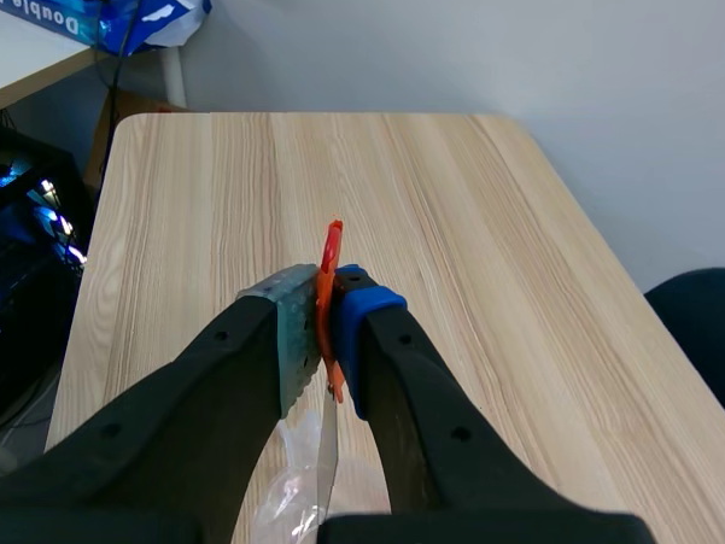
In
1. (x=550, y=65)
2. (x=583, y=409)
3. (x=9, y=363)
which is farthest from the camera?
(x=9, y=363)

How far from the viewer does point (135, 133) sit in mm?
610

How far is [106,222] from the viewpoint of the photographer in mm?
506

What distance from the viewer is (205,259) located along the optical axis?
491 millimetres

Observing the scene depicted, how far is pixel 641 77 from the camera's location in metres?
0.63

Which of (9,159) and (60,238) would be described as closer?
(9,159)

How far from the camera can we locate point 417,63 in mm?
739

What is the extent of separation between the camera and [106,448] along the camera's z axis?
6.1 centimetres

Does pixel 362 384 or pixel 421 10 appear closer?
pixel 362 384

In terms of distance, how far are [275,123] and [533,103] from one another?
0.39 m

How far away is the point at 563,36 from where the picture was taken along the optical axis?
2.079ft

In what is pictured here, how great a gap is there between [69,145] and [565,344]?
1.15 m

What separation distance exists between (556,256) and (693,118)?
1.005ft

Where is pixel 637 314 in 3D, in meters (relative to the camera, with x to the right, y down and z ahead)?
(0.301, 0.046, 0.506)

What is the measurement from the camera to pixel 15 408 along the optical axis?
1076 mm

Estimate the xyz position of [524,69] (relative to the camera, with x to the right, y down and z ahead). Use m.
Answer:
(0.237, -0.298, 0.683)

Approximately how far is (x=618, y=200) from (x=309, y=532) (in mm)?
684

